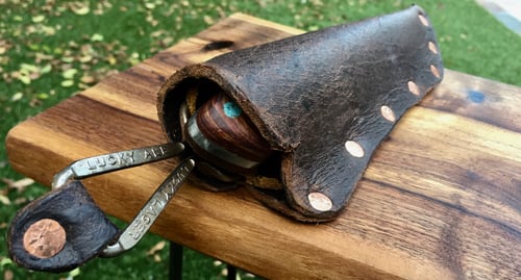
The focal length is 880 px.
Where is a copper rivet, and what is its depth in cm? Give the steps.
Location: (45, 238)
Endpoints: (25, 248), (64, 229)
Apparent size = sqrt((64 - 25)^2 + (248 - 229)^2) = 43 px
Real size ≈ 1.3 cm
Distance = focal length * real size / apparent size = 880 * 1.3 / 43 = 26.6 cm
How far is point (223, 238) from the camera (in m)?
0.321
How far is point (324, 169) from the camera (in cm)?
34.1
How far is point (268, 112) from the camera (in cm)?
30.9
